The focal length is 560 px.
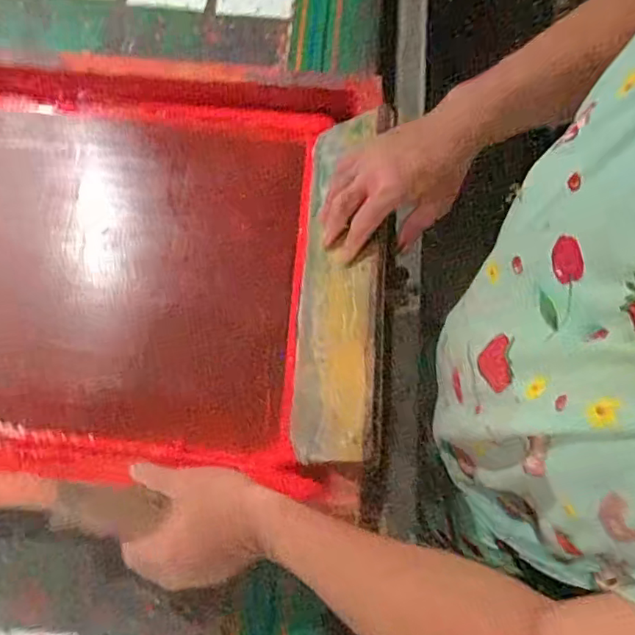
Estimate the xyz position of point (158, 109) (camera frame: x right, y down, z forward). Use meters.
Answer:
(-0.197, -0.259, 0.690)

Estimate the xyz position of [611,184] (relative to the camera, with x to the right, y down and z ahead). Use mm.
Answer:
(155, -70, 293)

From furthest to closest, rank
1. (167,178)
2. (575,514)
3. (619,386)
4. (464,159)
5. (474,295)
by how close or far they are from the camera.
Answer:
(167,178) > (464,159) > (474,295) > (575,514) > (619,386)

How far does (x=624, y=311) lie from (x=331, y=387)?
315mm

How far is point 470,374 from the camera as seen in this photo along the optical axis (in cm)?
44.1

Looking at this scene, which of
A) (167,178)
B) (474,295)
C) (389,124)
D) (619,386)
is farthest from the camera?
(167,178)

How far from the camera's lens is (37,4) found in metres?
0.76

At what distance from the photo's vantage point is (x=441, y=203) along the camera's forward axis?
1.829ft

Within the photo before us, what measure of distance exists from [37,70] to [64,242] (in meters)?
0.22

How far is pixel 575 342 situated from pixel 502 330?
8.6 cm

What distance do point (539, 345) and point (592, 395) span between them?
0.07 m

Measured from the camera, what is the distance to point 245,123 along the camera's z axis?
0.70m

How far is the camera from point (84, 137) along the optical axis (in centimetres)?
68.3

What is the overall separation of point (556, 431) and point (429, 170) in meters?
0.30

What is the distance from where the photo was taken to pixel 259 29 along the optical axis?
76.8 cm

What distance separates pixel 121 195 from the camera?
0.69 m

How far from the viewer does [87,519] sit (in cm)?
50.6

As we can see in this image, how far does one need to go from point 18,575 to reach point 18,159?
18.93 inches

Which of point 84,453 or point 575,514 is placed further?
point 84,453

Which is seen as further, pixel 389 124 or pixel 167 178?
pixel 167 178

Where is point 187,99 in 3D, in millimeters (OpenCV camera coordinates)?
(-162, -271, 691)

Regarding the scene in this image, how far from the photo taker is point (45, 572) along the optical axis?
1.771ft

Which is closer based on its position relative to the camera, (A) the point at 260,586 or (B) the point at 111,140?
(A) the point at 260,586
